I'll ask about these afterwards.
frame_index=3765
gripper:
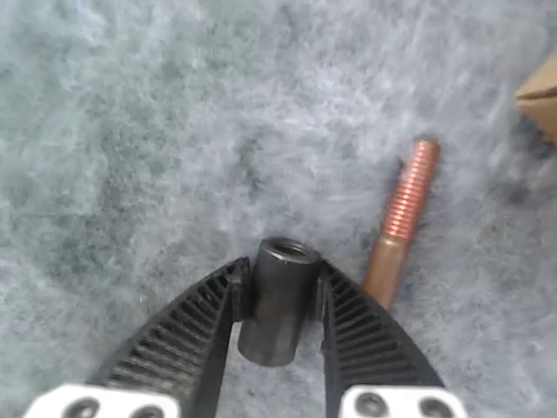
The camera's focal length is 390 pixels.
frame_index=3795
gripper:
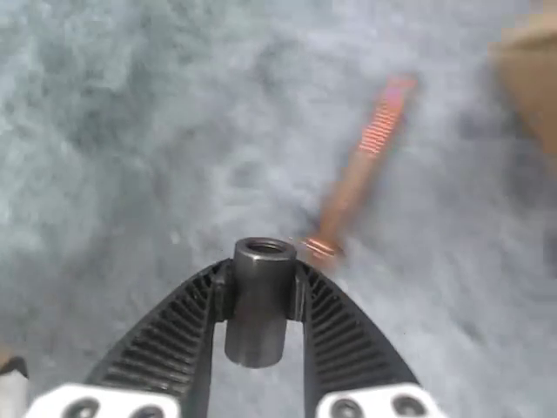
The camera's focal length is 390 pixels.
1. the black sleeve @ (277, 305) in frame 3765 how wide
0.7 inches
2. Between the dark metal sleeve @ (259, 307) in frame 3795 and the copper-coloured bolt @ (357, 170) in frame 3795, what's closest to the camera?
the dark metal sleeve
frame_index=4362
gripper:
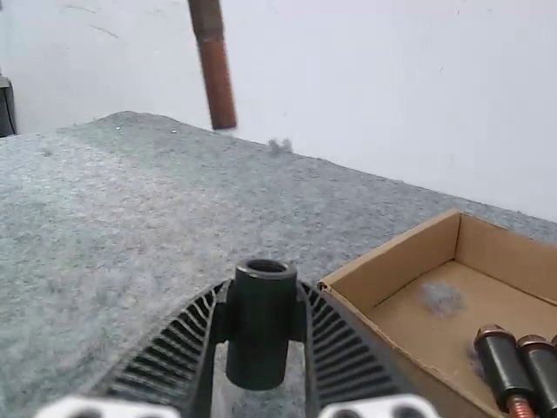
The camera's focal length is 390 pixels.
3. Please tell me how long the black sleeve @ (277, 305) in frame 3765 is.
1.5 inches
